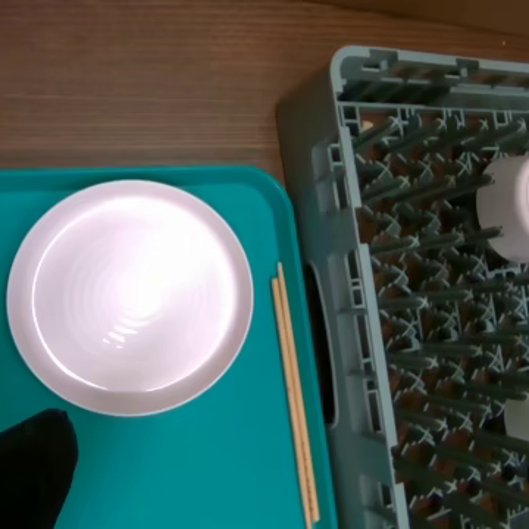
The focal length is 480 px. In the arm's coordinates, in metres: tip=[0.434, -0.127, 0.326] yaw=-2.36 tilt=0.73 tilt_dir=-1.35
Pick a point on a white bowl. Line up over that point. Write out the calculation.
White bowl: pixel (131, 300)
Going straight down, the gripper lands at: (129, 356)
Gap right in the picture ≈ -0.001 m
Gap up in the picture ≈ 0.046 m
Picture right, in the arm's axes = (cos(yaw), sin(yaw)) = (cos(-2.36), sin(-2.36)) = (-0.710, -0.704)
Picture up, in the arm's axes = (-sin(yaw), cos(yaw)) = (0.704, -0.710)
Move = gap right · picture right + gap up · picture up = -0.001 · (-0.710, -0.704) + 0.046 · (0.704, -0.710) = (0.033, -0.032) m
Target = tip + move = (0.434, -0.127) + (0.033, -0.032) = (0.467, -0.159) m
Length of the move = √(0.033² + (-0.032)²) = 0.046 m
Lined up to begin with (within 0.02 m)? 0.046 ≥ 0.02, so no
